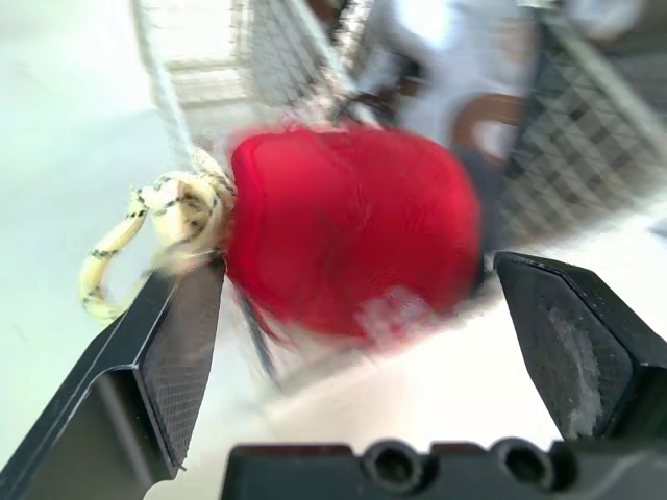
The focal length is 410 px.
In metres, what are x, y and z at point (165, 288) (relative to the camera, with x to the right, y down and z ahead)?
(-0.031, 0.007, 0.074)

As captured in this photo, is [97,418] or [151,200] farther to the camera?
[151,200]

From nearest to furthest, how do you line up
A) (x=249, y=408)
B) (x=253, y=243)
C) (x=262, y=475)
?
(x=262, y=475) → (x=253, y=243) → (x=249, y=408)

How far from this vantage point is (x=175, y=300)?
0.07 m

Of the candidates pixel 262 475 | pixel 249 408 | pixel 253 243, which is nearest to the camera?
pixel 262 475

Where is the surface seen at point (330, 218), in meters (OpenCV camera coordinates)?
(-0.001, -0.007, 0.091)

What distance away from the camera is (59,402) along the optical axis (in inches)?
2.20

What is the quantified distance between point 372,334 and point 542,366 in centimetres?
3.6

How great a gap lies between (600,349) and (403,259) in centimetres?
4.1

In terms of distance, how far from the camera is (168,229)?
8.8 centimetres

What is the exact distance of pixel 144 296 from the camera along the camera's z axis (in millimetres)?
72

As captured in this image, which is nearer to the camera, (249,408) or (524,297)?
(524,297)

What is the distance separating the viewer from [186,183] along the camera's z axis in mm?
93

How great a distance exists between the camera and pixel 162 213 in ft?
0.29

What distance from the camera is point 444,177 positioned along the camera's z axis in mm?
98

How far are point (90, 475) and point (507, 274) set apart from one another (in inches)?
3.52

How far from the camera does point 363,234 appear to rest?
0.300 feet

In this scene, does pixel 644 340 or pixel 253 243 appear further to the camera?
pixel 253 243

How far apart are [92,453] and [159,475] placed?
0.051 ft

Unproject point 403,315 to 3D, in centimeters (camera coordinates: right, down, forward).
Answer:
(1.5, 1.5, 9.1)

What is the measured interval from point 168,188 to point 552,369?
89mm

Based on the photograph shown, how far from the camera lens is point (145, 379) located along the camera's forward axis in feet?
0.20
